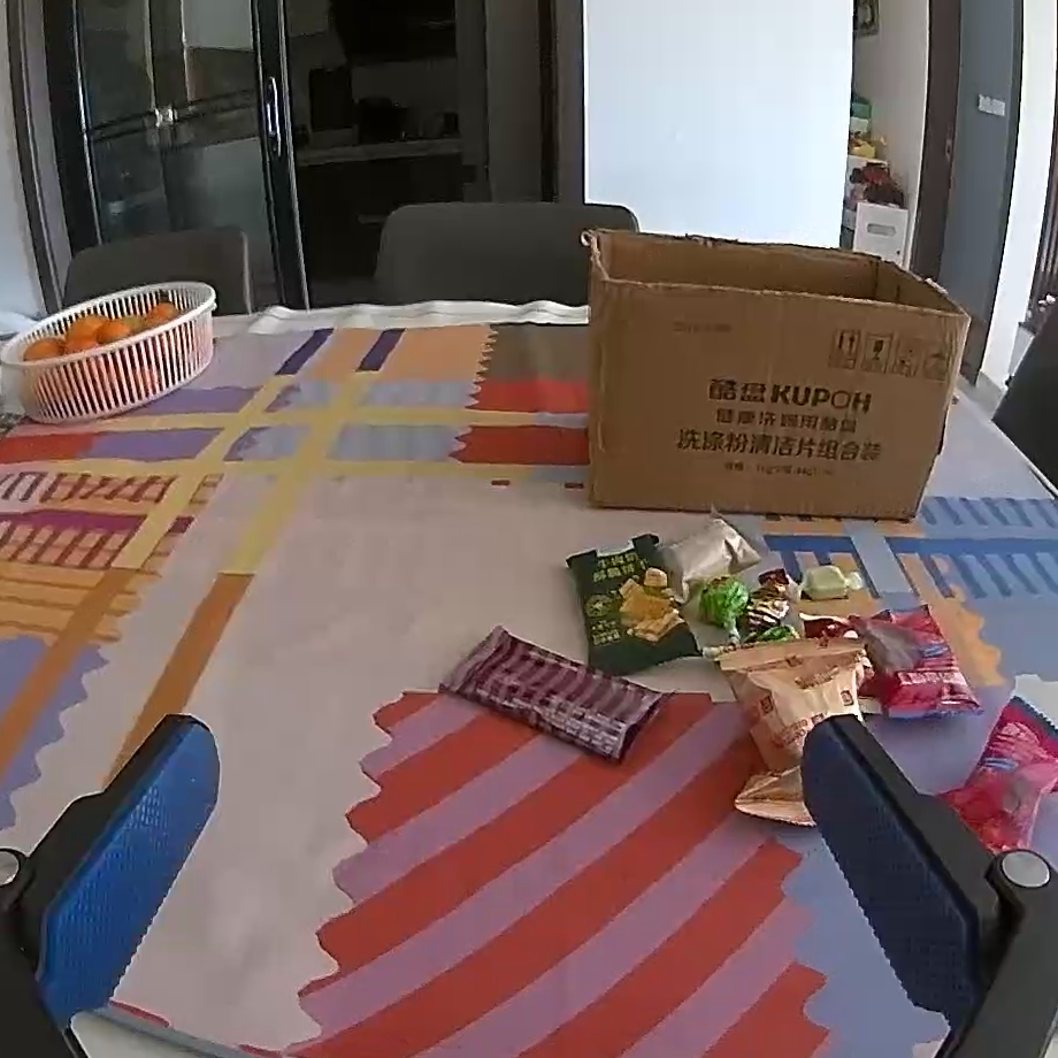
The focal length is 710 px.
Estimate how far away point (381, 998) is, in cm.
20.3
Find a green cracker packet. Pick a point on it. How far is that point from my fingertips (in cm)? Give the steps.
Where the fingertips would meet: at (507, 704), depth: about 13.1 cm
Green cracker packet: at (635, 622), depth: about 34.6 cm
Ahead = object depth - fingertip depth = 34.6 - 13.1 = 21.5 cm
Right of the fingertips: about 6.3 cm
Down from the fingertips: about 1.6 cm
Total distance = sqrt(ahead^2 + right^2 + down^2) = sqrt(21.5^2 + 6.3^2 + 1.6^2) = 22.5 cm
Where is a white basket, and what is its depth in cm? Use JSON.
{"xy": [112, 378], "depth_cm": 60.7}
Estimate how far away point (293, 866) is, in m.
0.249
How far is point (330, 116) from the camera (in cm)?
266.3
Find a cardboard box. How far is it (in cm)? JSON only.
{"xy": [750, 378], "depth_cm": 39.1}
